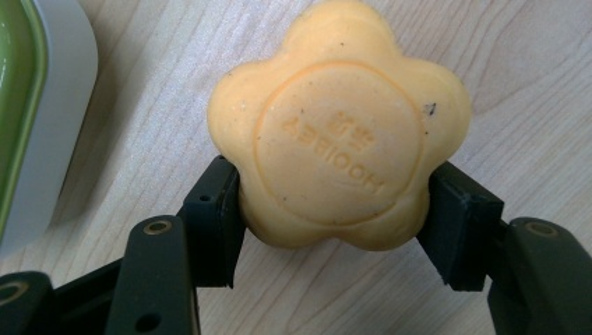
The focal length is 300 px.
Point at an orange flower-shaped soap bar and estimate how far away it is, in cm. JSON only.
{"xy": [339, 116], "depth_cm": 6.1}
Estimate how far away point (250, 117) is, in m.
0.06
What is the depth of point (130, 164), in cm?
10.8
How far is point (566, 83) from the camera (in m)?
0.10
